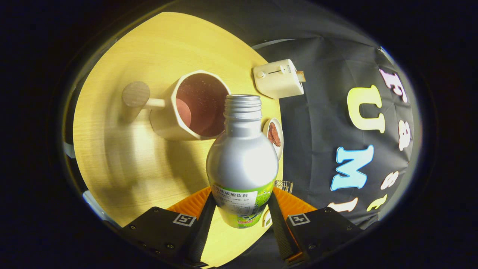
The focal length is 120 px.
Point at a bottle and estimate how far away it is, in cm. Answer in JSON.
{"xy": [242, 164], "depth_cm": 7.9}
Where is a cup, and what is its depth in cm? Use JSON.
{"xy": [194, 106], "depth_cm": 20.6}
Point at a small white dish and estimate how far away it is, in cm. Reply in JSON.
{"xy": [279, 149], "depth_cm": 55.5}
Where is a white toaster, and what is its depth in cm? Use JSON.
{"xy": [278, 78], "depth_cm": 39.6}
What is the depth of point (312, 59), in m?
0.552
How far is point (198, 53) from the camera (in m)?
0.236
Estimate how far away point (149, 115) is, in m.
0.167
